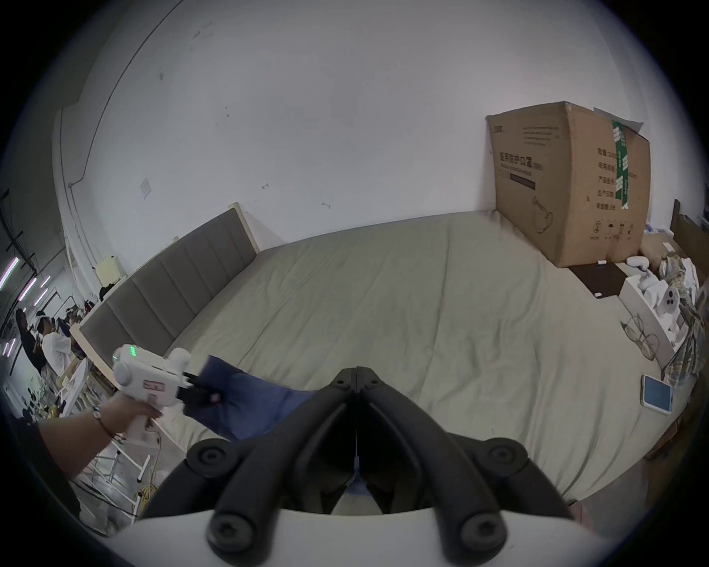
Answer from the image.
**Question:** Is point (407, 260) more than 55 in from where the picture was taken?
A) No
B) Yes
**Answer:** A

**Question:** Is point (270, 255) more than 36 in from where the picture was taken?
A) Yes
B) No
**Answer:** A

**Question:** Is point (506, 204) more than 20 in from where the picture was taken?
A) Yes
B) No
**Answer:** A

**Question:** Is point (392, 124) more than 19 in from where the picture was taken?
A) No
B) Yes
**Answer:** B

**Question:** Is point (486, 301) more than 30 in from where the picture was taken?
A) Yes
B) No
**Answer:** B

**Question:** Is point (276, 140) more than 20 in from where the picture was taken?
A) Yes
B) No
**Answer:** A

